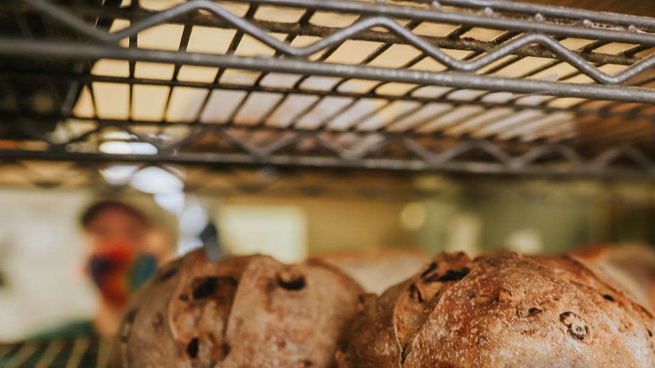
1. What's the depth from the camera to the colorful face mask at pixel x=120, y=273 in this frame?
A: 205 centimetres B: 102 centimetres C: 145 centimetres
A
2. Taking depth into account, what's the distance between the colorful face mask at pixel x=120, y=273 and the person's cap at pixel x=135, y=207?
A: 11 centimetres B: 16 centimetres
B
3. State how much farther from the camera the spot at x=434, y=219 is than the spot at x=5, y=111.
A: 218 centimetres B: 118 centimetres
B
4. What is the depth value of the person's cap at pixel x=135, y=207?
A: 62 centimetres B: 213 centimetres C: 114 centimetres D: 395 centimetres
B
